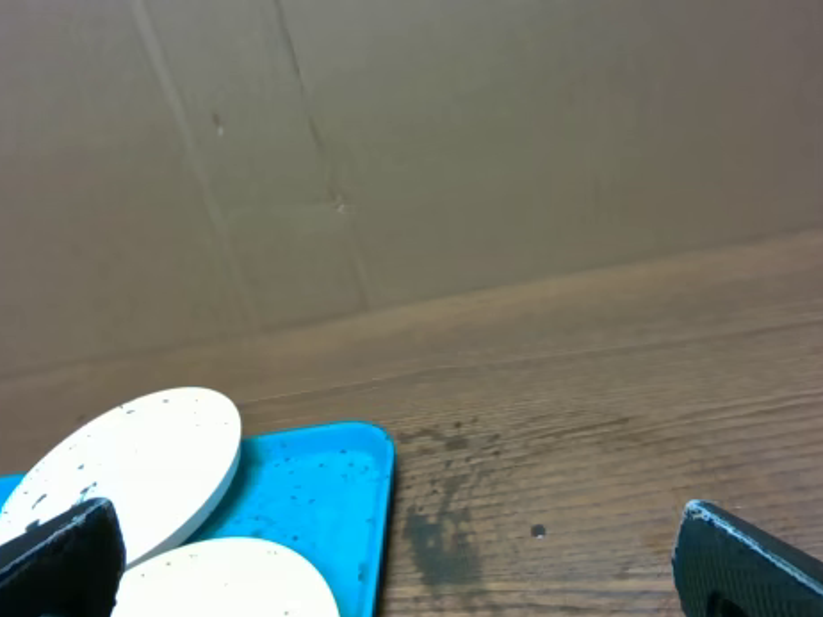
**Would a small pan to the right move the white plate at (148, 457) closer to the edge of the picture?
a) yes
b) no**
a) yes

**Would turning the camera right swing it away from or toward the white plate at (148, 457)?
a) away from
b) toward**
a) away from

